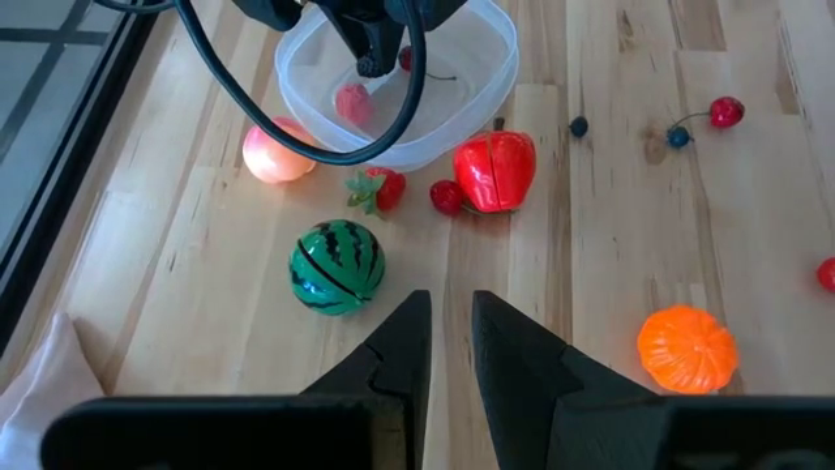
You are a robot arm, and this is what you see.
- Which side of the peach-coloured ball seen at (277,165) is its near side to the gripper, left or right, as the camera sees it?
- Right
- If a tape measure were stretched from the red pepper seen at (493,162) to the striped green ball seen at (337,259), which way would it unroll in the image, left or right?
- Left
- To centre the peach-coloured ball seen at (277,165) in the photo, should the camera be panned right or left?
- Left
